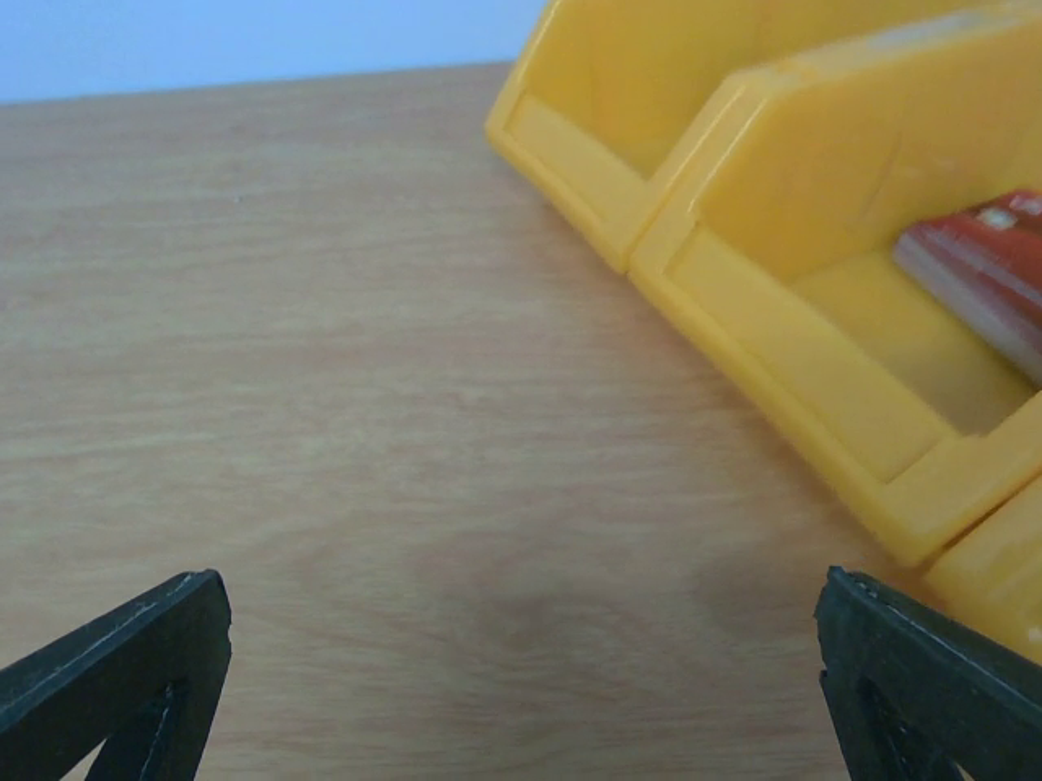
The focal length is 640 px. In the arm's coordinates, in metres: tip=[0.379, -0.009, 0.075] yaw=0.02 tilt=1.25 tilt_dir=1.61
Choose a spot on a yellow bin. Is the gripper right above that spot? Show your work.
Yellow bin: pixel (746, 161)
Where the gripper would land: (539, 748)
Gap right in the image ≈ 0.068 m
Gap up in the image ≈ 0.138 m
Image right, in the arm's axes = (cos(yaw), sin(yaw)) = (cos(0.02), sin(0.02)) = (1.000, 0.020)
Image up, in the arm's axes = (-sin(yaw), cos(yaw)) = (-0.020, 1.000)
Move = gap right * image right + gap up * image up = 0.068 * (1.000, 0.020) + 0.138 * (-0.020, 1.000) = (0.065, 0.139) m
New position = tip + move = (0.379, -0.009) + (0.065, 0.139) = (0.444, 0.130) m
Length of the move = sqrt(0.065^2 + 0.139^2) = 0.153 m
Lined up (within 0.02 m)? 0.153 >= 0.02, so no
